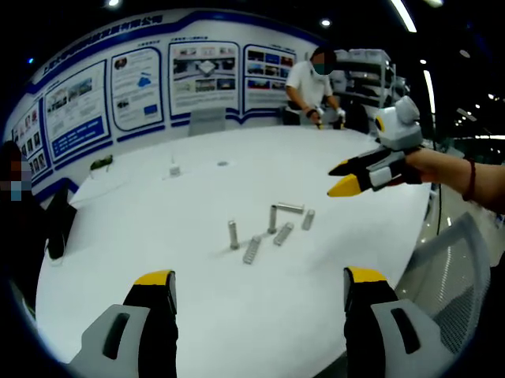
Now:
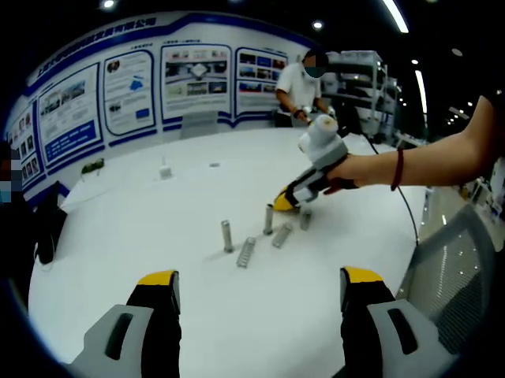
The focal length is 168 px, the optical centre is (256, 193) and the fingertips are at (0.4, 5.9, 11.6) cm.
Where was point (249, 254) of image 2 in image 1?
[254, 252]
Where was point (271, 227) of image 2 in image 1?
[274, 227]
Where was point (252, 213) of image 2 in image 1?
[258, 212]
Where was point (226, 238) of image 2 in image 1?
[232, 236]
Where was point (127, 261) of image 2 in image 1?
[135, 258]
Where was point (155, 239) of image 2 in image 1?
[163, 237]
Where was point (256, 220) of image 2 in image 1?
[261, 219]
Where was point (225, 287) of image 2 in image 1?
[230, 282]
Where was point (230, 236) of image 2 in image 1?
[235, 234]
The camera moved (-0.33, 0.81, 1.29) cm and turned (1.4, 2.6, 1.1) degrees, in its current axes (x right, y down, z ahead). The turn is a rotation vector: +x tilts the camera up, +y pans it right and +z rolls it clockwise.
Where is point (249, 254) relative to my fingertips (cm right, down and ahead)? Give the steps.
In image 1: (254, 252)
Lens distortion: small
Corrected for the turn = (254, 252) rotated by (-1.4, -2.6, -1.1) degrees = (247, 257)
Disparity in y = 257 - 254 = 3 px, too small to triangulate
Estimated depth ≈ 24.4 cm
Right of the camera ≈ -1.1 cm
Down from the camera ≈ 9.5 cm
From the fingertips = (right, down, depth) - fingertips = (-1.1, 9.5, 24.4) - (0.4, 5.9, 11.6) = (-1.5, 3.6, 12.8) cm
Between the fingers? no
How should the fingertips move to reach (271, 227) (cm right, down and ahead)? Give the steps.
In image 1: (274, 227)
Lens distortion: small
Corrected for the turn = (274, 227) rotated by (-1.4, -2.6, -1.1) degrees = (267, 231)
Disparity in x = 267 - 271 = -4 px, too small to triangulate
Estimated depth ≈ 28.0 cm
Right of the camera ≈ 2.5 cm
Down from the camera ≈ 6.0 cm
From the fingertips = (right, down, depth) - fingertips = (2.5, 6.0, 28.0) - (0.4, 5.9, 11.6) = (2.1, 0.1, 16.4) cm
Between the fingers? no
